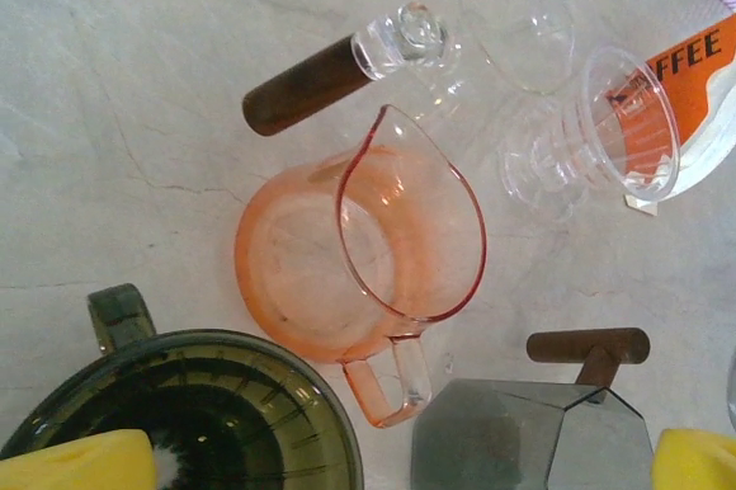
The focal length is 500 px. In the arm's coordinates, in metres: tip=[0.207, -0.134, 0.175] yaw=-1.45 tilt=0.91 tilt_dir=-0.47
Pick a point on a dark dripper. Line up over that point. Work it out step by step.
Dark dripper: at (190, 457)
Spot straight below the gripper: (214, 429)
Gap right in the image: about -0.003 m
Gap up in the image: about -0.012 m
Image right, in the arm's axes = (cos(yaw), sin(yaw)) = (cos(-1.45), sin(-1.45)) = (0.121, -0.993)
Image up, in the arm's axes = (-sin(yaw), cos(yaw)) = (0.993, 0.121)
Move = gap right * image right + gap up * image up = -0.003 * (0.121, -0.993) + (-0.012) * (0.993, 0.121) = (-0.012, 0.002) m
Goal = tip + move = (0.207, -0.134) + (-0.012, 0.002) = (0.195, -0.132) m
Length of the move = sqrt((-0.012)^2 + 0.002^2) = 0.012 m
Lined up before the move (within 0.02 m)? 0.012 < 0.02, so yes
